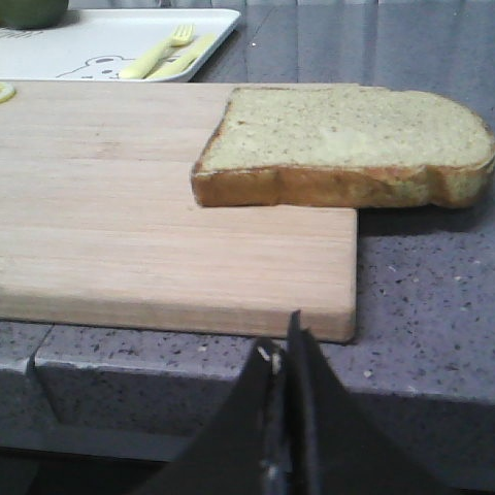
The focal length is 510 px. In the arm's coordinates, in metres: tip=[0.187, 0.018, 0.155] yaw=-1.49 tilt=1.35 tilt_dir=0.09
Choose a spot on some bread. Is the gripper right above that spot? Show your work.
Bread: at (345, 144)
Going straight down, the gripper lands at: (299, 491)
Gap right in the image: about 0.031 m
Gap up in the image: about 0.151 m
Image right, in the arm's axes = (cos(yaw), sin(yaw)) = (cos(-1.49), sin(-1.49)) = (0.081, -0.997)
Image up, in the arm's axes = (-sin(yaw), cos(yaw)) = (0.997, 0.081)
Move = gap right * image right + gap up * image up = 0.031 * (0.081, -0.997) + 0.151 * (0.997, 0.081) = (0.153, -0.019) m
Target = tip + move = (0.187, 0.018) + (0.153, -0.019) = (0.340, -0.001) m
Distance to move = sqrt(0.153^2 + (-0.019)^2) = 0.154 m
Lined up (within 0.02 m)? 0.154 >= 0.02, so no
